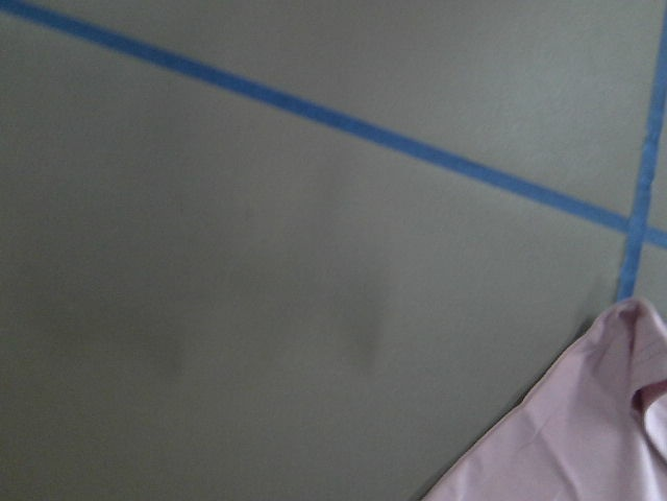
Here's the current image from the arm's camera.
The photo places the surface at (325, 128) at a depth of 24.2 centimeters.
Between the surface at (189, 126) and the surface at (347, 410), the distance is 15.7 centimeters.
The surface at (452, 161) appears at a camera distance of 24.5 centimeters.
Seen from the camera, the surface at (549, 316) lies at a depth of 24.2 centimeters.
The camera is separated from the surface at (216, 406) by 22.2 centimeters.
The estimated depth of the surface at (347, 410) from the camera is 22.8 centimeters.
